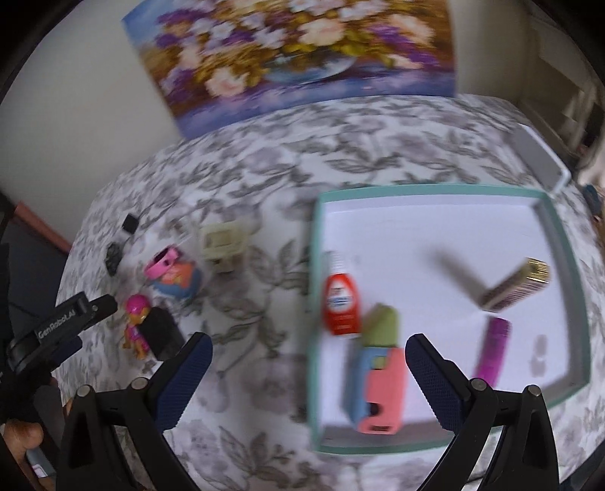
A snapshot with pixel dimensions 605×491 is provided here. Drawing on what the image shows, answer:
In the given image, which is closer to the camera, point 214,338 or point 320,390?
point 320,390

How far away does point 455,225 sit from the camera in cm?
20.2

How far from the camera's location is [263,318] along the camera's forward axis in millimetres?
217

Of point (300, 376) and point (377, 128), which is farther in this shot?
point (377, 128)

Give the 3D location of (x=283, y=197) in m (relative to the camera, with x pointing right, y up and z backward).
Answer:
(-0.028, 0.082, -0.271)

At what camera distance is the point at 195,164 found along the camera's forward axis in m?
0.368

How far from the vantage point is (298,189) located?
0.885 ft

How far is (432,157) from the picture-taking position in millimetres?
246

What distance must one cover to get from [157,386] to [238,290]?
0.177 metres

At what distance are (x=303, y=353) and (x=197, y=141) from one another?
47.4cm

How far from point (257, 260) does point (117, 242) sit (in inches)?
13.70

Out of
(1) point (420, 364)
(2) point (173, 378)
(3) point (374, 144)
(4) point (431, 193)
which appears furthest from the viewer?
(3) point (374, 144)

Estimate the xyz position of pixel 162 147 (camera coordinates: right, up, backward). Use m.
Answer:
(-0.399, 0.329, -0.488)

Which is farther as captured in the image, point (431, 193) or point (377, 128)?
point (377, 128)

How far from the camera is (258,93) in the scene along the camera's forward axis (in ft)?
1.136

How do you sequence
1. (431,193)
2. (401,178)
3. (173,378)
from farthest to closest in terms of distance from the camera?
(401,178) → (431,193) → (173,378)

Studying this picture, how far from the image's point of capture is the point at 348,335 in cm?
17.8

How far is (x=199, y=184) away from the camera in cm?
33.2

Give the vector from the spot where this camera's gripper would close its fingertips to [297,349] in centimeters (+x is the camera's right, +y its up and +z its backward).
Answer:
(-0.9, -3.8, -6.8)

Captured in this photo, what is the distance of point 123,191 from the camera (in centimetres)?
44.3

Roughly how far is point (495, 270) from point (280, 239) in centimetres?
22.8

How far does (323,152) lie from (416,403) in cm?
30.9

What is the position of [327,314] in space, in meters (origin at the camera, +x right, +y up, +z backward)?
(0.017, -0.039, -0.185)

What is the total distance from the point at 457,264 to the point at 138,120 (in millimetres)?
728

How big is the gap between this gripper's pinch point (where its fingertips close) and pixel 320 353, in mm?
59

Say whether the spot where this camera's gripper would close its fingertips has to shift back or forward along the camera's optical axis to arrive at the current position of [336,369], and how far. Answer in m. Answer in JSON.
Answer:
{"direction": "forward", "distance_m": 0.050}

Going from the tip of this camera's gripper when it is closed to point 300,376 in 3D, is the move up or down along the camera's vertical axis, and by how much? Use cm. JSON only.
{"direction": "down", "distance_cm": 6.0}
